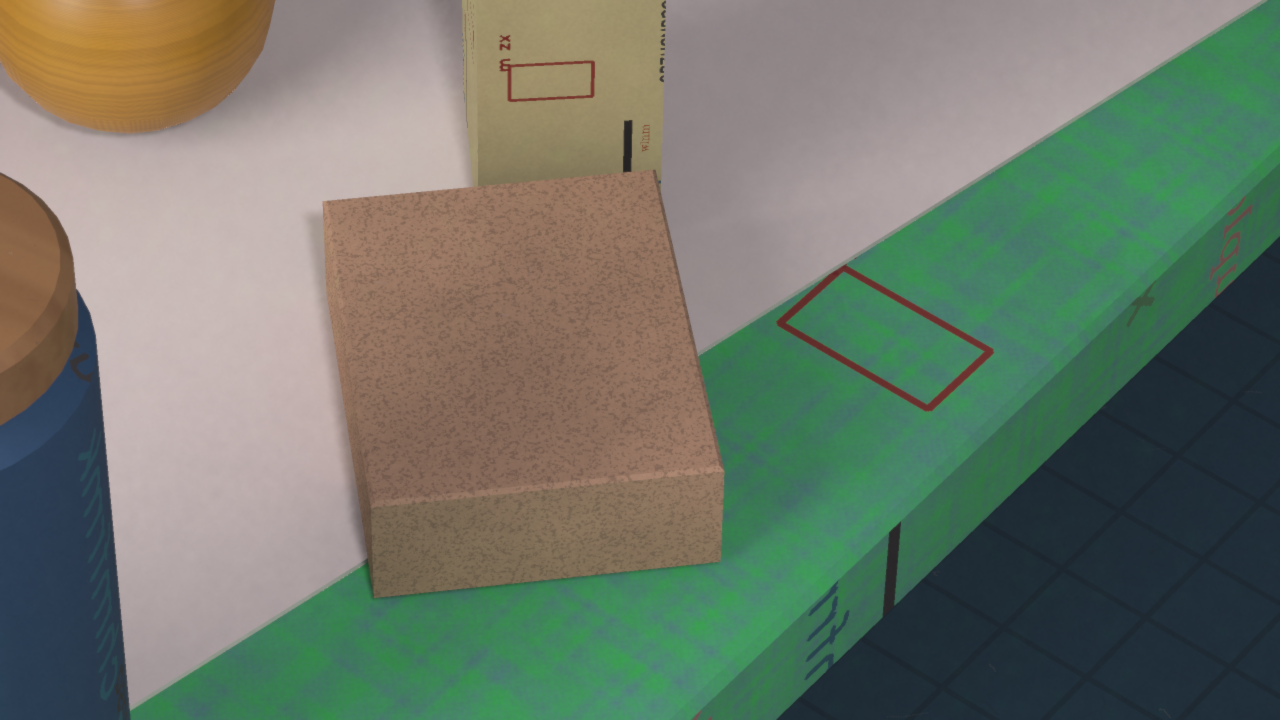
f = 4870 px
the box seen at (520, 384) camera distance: 91.7 cm
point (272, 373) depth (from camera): 95.5 cm
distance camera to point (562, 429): 90.9 cm
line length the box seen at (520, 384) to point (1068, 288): 12.5 cm
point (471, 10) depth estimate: 95.7 cm
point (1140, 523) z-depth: 215.2 cm
